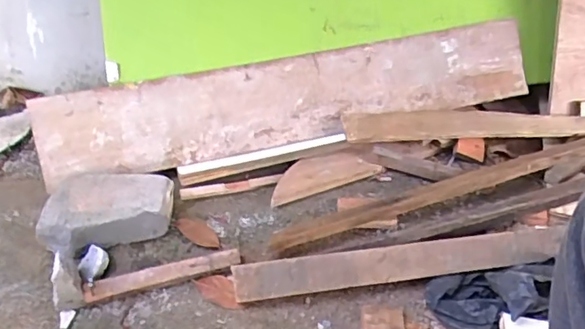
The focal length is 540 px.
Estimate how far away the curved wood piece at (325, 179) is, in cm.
104.4
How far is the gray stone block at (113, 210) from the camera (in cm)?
91.2
